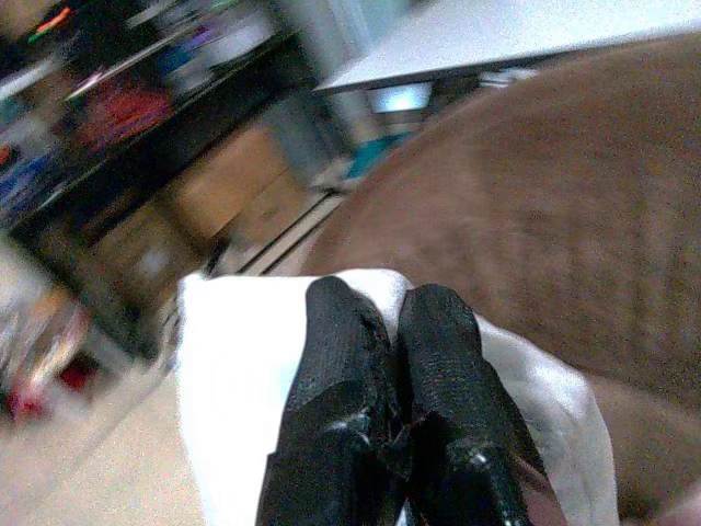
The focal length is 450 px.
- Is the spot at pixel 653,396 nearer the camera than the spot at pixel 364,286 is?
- no
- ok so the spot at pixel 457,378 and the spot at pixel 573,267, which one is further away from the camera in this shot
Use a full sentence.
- In terms of distance to the camera, between the spot at pixel 457,378 and the spot at pixel 573,267 the larger belongs to the spot at pixel 573,267.
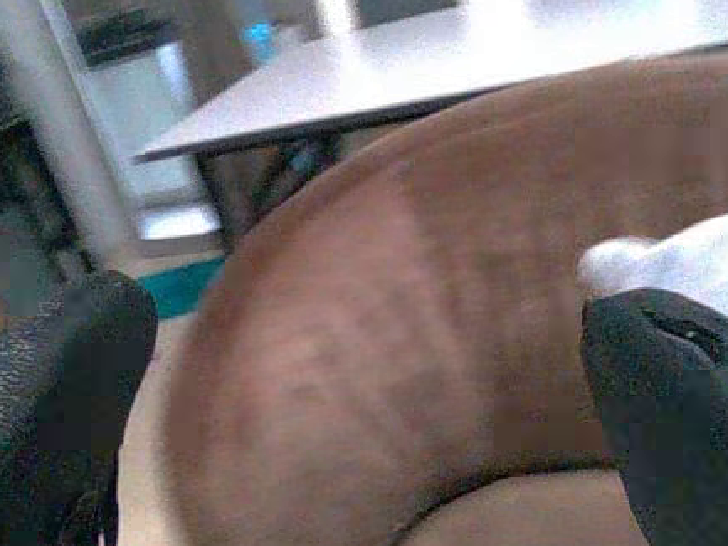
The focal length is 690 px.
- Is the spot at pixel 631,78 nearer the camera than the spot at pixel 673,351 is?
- no
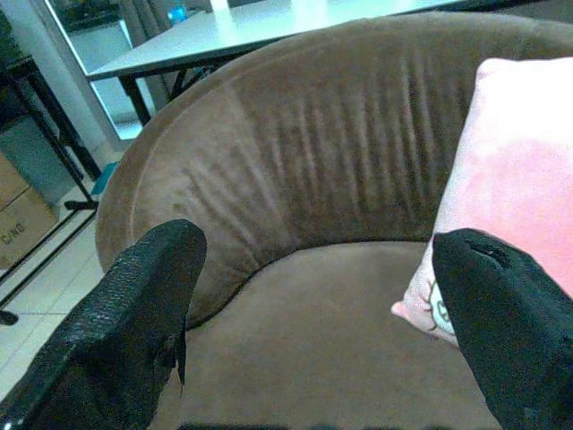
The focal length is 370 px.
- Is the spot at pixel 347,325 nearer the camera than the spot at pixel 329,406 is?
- no
